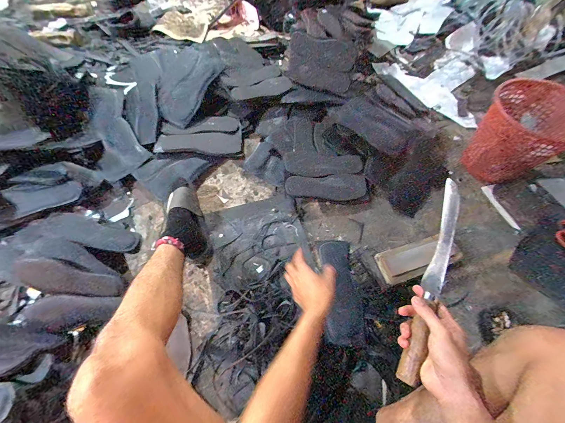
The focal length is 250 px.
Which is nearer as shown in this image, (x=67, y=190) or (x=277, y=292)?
(x=277, y=292)

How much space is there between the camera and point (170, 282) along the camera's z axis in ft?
1.594

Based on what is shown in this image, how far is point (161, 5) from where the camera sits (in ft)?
4.480

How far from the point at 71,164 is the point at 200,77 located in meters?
0.521

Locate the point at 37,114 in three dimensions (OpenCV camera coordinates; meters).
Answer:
(-0.768, -0.305, 0.789)

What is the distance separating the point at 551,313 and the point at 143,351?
91.8cm

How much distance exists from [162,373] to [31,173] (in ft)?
2.561

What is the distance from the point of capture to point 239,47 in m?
1.081

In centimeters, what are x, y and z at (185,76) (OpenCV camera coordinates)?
(-36.1, -50.5, 93.8)

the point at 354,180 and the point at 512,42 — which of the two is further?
the point at 512,42

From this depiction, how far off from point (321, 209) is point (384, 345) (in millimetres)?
398

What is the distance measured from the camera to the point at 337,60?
36.48 inches

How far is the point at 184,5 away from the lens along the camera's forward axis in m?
1.400

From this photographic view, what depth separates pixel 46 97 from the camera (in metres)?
0.815

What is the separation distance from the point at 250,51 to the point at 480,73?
109.0cm

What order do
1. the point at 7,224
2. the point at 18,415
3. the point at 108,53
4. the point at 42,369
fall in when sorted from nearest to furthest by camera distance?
the point at 18,415 < the point at 42,369 < the point at 7,224 < the point at 108,53

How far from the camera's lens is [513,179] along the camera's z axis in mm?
827

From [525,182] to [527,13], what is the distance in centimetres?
115.8

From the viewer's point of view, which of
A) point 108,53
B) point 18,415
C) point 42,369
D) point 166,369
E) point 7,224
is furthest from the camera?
point 108,53

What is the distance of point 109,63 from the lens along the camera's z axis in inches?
41.70

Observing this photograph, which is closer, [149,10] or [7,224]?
[7,224]

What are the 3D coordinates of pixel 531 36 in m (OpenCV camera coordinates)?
(1.281, -0.899, 1.294)

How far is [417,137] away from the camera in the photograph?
33.45 inches
